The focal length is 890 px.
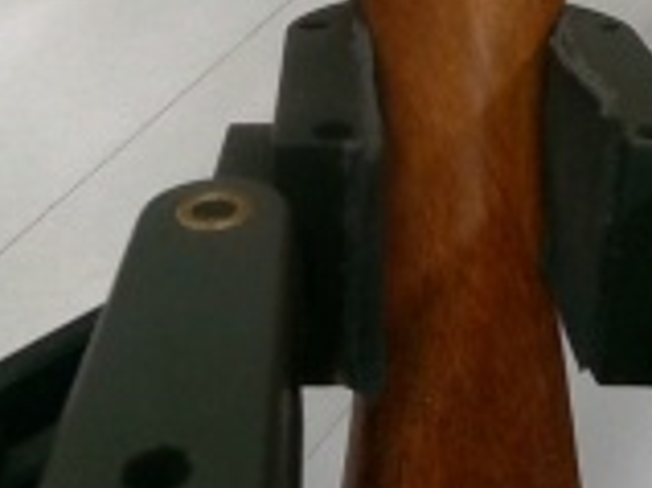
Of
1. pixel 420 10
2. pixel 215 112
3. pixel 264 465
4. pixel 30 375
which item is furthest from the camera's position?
pixel 215 112

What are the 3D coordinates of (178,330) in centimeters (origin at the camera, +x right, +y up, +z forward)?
(-1.1, -0.6, 6.6)

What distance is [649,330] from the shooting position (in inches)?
3.42

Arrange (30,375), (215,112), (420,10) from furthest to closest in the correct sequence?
(215,112) → (420,10) → (30,375)

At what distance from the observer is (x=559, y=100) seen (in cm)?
9.5

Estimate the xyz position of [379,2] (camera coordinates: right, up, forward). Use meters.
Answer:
(0.006, 0.028, 0.101)

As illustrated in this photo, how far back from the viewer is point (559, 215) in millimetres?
94

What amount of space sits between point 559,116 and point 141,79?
17.9 cm

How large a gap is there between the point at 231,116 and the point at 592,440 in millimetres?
127

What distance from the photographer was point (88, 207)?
0.770ft

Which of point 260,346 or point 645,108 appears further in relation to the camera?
point 645,108

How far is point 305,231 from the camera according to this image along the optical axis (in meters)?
0.09

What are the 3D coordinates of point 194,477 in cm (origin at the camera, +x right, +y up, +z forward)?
(-0.8, -1.4, 5.4)

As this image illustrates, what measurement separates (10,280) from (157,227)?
0.16m

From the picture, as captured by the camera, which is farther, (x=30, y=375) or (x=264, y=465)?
(x=30, y=375)

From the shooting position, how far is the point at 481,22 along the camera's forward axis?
0.323 feet

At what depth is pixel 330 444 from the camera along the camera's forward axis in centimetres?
21.1

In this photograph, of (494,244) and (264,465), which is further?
(494,244)

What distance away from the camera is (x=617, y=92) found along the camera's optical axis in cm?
8.8

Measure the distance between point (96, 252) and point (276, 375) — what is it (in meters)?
0.18

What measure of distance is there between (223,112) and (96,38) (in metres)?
0.04

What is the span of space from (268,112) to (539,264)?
0.531ft

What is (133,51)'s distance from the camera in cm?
25.7
